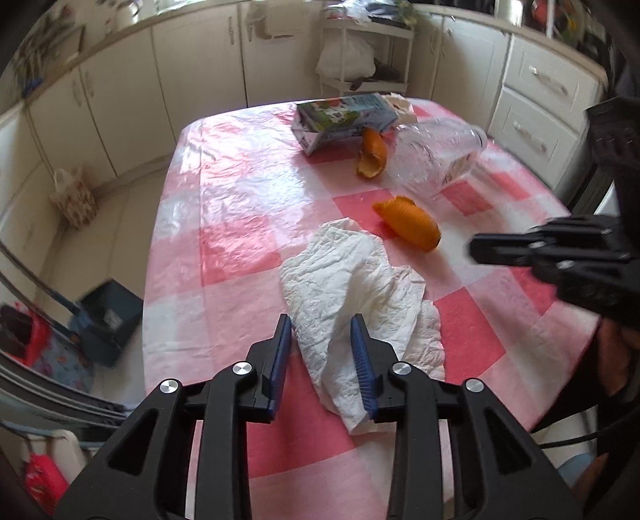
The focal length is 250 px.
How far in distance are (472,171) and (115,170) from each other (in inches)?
54.45

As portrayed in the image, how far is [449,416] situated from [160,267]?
0.188 meters

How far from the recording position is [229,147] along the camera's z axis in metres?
0.258

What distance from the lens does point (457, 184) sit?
22.7cm

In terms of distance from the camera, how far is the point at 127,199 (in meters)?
0.878

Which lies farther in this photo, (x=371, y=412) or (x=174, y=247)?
(x=174, y=247)

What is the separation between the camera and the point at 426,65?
0.748 m

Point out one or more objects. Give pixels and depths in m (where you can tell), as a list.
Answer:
- pink-checked worktop (224, 248): 0.164 m
- printed carton (343, 116): 0.214 m
- crumpled white napkin (352, 275): 0.129 m
- clear plastic bottle (435, 156)

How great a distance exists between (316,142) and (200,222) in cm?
13.2

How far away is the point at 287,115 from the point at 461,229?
0.289 metres

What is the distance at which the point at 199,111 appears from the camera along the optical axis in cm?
86.5

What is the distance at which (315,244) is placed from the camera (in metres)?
0.158

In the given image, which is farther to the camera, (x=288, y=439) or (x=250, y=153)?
(x=250, y=153)

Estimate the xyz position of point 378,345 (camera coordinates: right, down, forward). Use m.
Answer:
(0.024, 0.035, 0.094)

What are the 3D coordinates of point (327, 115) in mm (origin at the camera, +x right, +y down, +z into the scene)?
(9, -141, 210)

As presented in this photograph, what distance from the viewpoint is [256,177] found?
0.717ft

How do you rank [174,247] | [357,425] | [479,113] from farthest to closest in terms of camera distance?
[479,113], [174,247], [357,425]

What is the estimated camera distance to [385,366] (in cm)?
8.1
